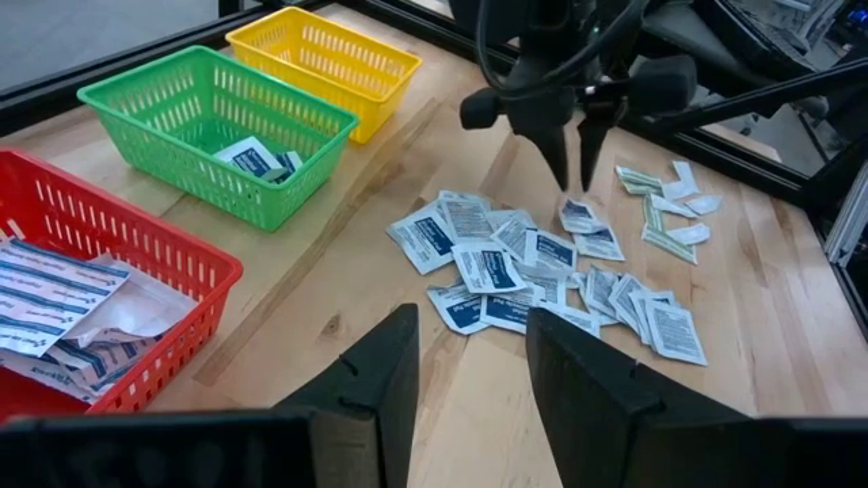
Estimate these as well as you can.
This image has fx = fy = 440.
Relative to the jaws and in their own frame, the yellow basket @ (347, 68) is 0.109 m left, 0.076 m up and 0.413 m forward.
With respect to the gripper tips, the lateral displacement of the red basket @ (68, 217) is 0.220 m left.
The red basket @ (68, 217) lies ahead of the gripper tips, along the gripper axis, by 0.139 m.
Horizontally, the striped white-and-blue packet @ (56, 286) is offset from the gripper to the left.
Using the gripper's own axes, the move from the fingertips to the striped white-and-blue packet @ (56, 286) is 0.203 m left, 0.038 m down and 0.102 m forward.
